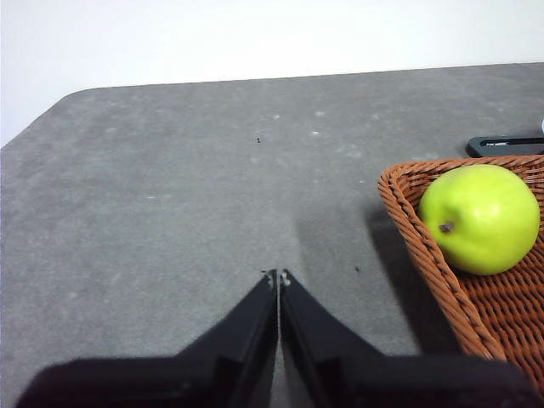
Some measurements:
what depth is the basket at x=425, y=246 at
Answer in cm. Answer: around 22.2 centimetres
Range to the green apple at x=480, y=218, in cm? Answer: around 23.0 centimetres
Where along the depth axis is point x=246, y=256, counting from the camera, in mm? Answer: around 313 millimetres
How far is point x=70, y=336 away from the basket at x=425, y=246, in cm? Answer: around 23.1 centimetres
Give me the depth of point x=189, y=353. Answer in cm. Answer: around 7.9 centimetres
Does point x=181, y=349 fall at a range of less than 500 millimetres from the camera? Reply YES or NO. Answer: YES
